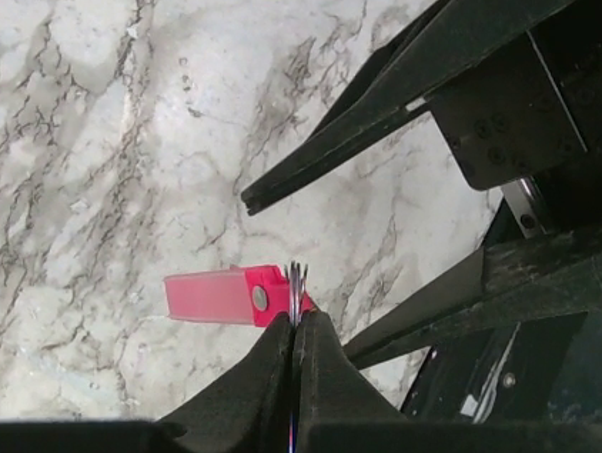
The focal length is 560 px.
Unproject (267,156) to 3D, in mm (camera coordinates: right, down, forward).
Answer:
(-24, -50, 409)

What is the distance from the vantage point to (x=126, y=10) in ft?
1.269

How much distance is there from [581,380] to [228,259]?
336 millimetres

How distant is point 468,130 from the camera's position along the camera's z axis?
185mm

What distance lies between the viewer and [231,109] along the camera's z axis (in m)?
0.404

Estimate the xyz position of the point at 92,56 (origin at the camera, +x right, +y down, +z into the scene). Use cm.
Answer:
(-13.7, -11.1, 37.6)

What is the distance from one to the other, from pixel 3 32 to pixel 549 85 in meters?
0.338

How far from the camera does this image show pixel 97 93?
37.6 centimetres

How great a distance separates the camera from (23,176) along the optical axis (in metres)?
0.356

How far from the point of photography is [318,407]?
0.082 m

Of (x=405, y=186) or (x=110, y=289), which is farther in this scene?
(x=405, y=186)

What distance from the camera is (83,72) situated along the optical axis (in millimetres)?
374

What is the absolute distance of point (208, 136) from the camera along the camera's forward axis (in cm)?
39.7

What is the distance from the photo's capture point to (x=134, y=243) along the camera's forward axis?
1.226 feet

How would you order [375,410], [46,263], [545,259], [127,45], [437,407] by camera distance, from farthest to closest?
[437,407] → [127,45] → [46,263] → [545,259] → [375,410]

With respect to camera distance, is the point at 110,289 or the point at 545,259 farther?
the point at 110,289

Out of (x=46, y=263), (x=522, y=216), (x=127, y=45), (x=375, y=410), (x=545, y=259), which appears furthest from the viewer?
(x=127, y=45)

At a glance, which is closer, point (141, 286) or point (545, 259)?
point (545, 259)

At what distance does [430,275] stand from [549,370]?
14.6cm

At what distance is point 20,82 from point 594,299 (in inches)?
13.87

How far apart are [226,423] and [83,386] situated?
31.7 centimetres

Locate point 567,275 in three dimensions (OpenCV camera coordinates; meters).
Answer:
(0.067, 0.012, 0.137)

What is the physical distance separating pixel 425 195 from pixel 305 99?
0.401 ft
